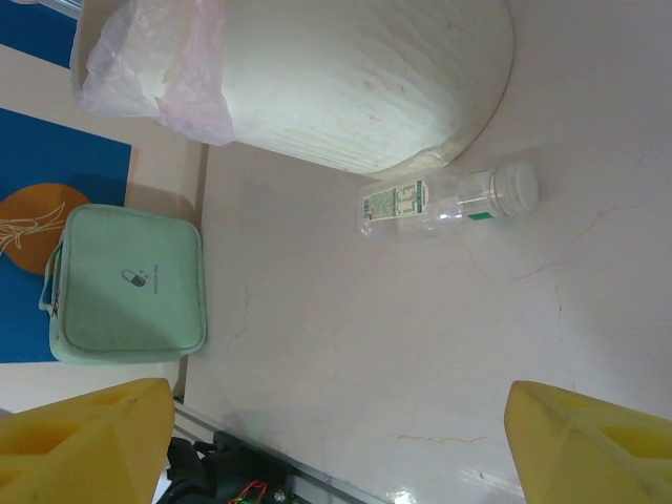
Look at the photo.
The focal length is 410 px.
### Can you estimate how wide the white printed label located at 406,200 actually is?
2.8 cm

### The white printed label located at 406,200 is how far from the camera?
36.5 cm

